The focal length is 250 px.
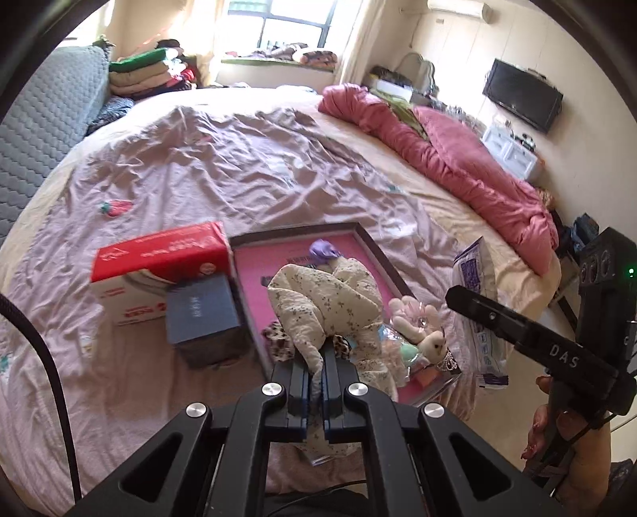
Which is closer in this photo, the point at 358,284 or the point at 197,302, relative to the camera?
the point at 358,284

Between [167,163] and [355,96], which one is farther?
[355,96]

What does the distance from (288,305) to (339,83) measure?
321.0cm

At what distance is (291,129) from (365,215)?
1.450 feet

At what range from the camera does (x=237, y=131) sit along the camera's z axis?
0.658 m

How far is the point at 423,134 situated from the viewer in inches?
35.17

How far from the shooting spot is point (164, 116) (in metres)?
0.504

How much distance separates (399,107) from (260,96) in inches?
30.55

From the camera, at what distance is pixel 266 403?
0.234 ft

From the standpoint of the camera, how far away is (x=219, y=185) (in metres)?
0.462

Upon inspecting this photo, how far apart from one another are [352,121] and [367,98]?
0.140 metres

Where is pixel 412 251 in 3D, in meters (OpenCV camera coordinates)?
(0.171, -0.048, 0.409)

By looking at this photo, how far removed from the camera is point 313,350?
3.72 inches

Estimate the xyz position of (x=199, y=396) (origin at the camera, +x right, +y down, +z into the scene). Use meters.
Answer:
(-0.127, 0.128, 0.222)

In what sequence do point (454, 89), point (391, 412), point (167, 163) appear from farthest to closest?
1. point (454, 89)
2. point (167, 163)
3. point (391, 412)

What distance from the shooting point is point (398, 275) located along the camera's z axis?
35.3cm

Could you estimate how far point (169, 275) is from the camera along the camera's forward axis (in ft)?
0.760

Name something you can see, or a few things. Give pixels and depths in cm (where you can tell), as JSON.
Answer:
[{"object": "pink tray", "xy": [255, 275], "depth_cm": 32.8}, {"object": "leopard scrunchie", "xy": [279, 340]}, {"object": "dark blue box", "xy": [203, 318], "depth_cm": 21.9}, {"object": "wrinkled pink sheet", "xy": [239, 167], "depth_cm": 51.7}, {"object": "cream floral cloth scrunchie", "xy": [325, 302], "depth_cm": 11.2}, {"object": "red quilt", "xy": [458, 159], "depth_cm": 70.2}]
